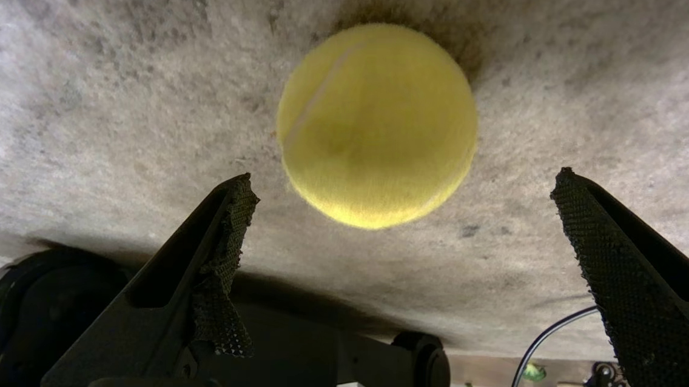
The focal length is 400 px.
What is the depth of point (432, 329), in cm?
59.9
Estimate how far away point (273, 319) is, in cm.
43.6
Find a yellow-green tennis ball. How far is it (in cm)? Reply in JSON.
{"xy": [379, 113], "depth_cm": 10.9}
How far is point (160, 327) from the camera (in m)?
0.071
